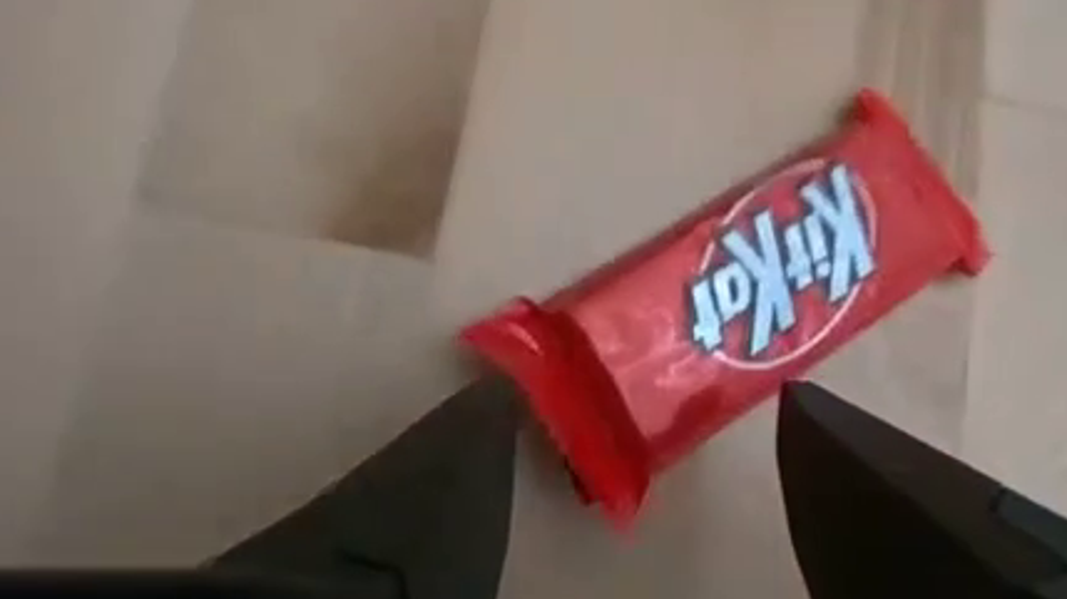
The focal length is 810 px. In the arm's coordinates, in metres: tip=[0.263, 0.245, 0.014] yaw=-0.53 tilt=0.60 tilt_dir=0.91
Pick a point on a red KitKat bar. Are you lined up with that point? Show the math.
Red KitKat bar: pixel (677, 336)
Where the gripper would land if it went straight down: (649, 411)
Error right in the picture: about 0.005 m
Error up in the picture: about 0.011 m
Picture right, in the arm's axes = (cos(yaw), sin(yaw)) = (cos(-0.53), sin(-0.53)) = (0.863, -0.506)
Picture up, in the arm's axes = (-sin(yaw), cos(yaw)) = (0.506, 0.863)
Move = error right * picture right + error up * picture up = 0.005 * (0.863, -0.506) + 0.011 * (0.506, 0.863) = (0.010, 0.007) m
Goal = tip + move = (0.263, 0.245) + (0.010, 0.007) = (0.273, 0.252) m
Length of the move = sqrt(0.010^2 + 0.007^2) = 0.012 m
Lined up (within 0.02 m)? 0.012 < 0.02, so yes
